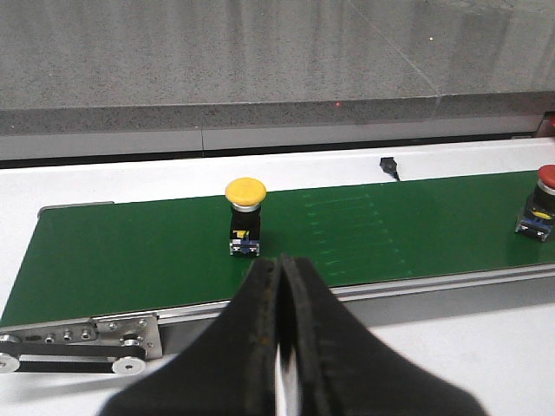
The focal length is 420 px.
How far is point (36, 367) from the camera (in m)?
0.36
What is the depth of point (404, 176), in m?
0.66
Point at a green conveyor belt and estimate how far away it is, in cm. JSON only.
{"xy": [137, 256], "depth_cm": 42.1}
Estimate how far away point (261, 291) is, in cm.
9.6
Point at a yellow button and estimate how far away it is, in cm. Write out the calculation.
Location: (245, 191)
Endpoints: (225, 191), (265, 191)
Span in the image = 265 − 225 = 40 px
Physical span ≈ 3.7 cm
Depth = focal length × physical span / span in the image = 420 × 3.7 / 40 = 38.9 cm
